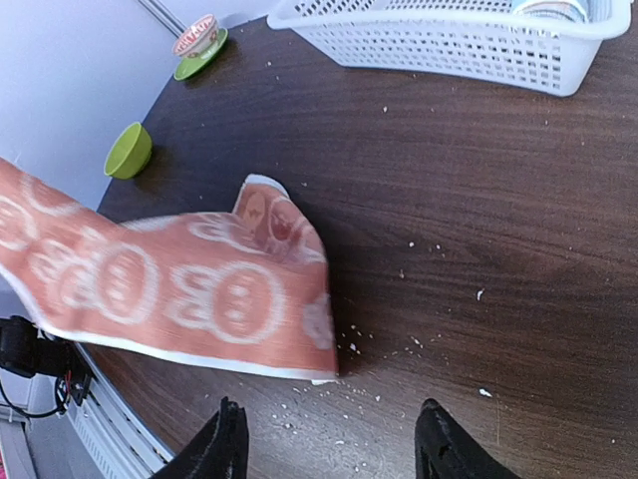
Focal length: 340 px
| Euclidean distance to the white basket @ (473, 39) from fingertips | 0.271 metres |
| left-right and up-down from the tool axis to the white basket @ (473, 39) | 0.115 metres right, 0.143 metres up |
